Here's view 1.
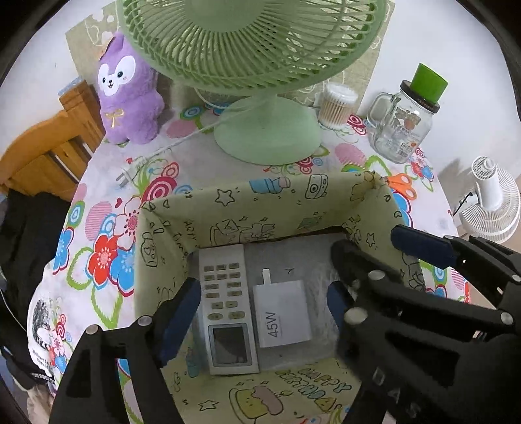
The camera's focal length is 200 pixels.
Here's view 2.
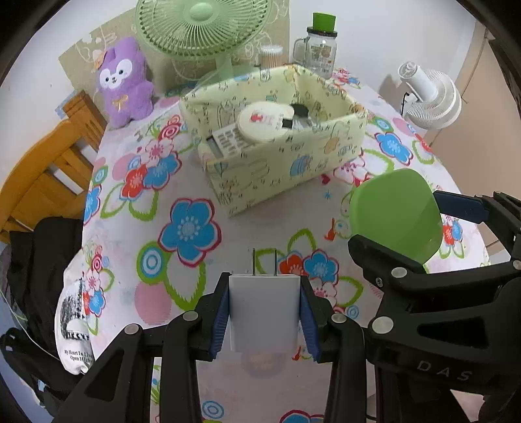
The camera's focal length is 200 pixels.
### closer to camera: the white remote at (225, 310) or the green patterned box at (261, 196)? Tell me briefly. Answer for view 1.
the green patterned box

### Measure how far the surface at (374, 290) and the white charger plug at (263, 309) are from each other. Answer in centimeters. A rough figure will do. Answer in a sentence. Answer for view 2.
It's about 17 centimeters.

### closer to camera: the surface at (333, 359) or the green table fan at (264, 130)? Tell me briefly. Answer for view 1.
The surface at (333, 359), I think.

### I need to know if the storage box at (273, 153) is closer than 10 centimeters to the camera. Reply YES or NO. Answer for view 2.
NO.

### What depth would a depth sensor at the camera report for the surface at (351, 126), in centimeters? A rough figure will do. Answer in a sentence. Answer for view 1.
The surface at (351, 126) sits about 32 centimeters away.

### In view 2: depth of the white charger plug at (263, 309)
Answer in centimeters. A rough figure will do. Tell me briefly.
Roughly 10 centimeters.

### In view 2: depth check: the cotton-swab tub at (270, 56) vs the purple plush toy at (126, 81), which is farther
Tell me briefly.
Probably the cotton-swab tub.

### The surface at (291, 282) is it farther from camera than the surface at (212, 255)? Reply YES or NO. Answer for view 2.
NO.

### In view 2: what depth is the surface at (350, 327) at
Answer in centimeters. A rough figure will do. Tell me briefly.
Depth: 7 centimeters.

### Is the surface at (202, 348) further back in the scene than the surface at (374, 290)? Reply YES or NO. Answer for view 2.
NO.

